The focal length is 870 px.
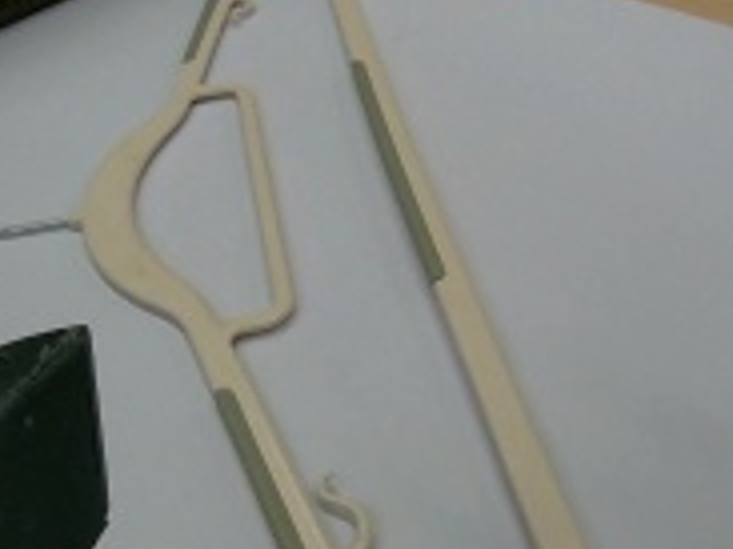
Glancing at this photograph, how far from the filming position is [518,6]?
0.43 m

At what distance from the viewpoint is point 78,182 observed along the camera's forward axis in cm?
35.1

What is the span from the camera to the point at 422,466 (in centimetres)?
23.6

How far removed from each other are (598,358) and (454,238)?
71mm

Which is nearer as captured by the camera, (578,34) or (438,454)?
(438,454)

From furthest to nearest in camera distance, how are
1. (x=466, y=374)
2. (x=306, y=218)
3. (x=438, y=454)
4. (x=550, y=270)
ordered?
(x=306, y=218) > (x=550, y=270) > (x=466, y=374) > (x=438, y=454)

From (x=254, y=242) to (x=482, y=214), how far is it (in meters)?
0.08

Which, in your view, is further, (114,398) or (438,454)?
(114,398)

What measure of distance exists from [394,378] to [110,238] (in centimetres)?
12.3

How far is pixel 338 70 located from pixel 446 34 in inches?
2.21

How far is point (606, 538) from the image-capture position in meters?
0.21

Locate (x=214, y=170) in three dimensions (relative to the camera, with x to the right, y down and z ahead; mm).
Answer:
(-60, -41, 349)

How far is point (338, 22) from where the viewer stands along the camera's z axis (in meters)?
0.43

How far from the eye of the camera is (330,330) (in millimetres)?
278

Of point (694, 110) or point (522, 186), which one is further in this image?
point (694, 110)

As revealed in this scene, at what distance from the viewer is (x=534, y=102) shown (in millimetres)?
366

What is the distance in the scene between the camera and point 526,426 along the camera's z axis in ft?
0.79

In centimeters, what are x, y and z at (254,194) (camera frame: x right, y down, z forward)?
(-4.2, -3.0, 33.3)

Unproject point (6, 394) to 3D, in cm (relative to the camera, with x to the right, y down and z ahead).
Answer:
(-3.3, 1.1, 8.0)

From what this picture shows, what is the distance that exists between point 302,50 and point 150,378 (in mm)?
203

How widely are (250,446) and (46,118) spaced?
21.4 cm

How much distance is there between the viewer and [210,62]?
16.15 inches

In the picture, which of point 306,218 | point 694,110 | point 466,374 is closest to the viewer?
point 466,374
